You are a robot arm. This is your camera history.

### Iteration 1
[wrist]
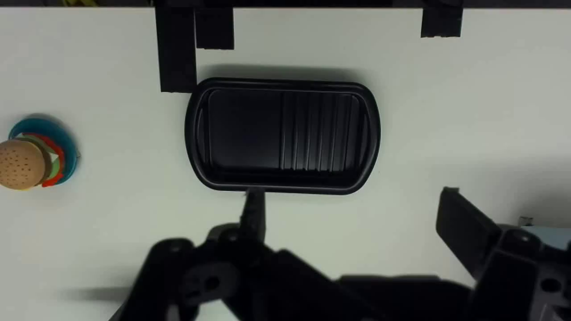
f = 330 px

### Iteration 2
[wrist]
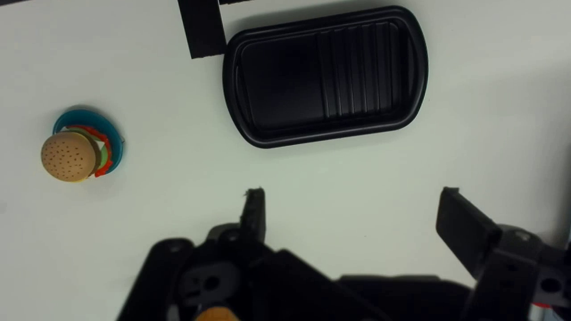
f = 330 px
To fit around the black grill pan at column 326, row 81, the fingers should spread 15.4 cm.
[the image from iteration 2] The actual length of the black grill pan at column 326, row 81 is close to 26.1 cm.
